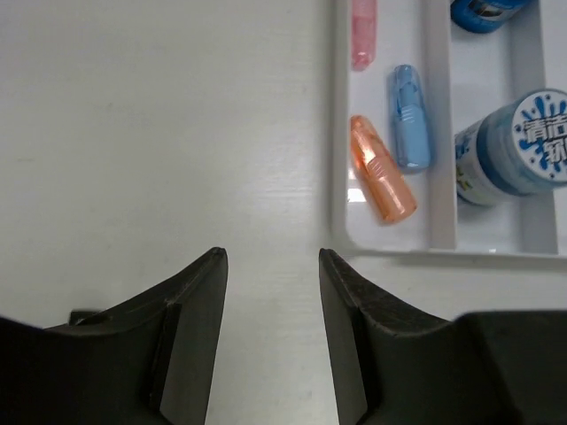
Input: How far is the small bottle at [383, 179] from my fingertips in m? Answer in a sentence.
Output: The small bottle at [383, 179] is 0.137 m away.
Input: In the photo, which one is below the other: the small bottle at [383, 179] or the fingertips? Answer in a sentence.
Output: In the photo, the fingertips are below the small bottle at [383, 179].
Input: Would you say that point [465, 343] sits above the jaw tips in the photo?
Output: No.
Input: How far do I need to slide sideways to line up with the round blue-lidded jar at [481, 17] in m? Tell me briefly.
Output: Around 0.165 m right.
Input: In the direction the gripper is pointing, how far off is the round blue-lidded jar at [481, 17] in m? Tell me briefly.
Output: 0.218 m in the pointing direction.
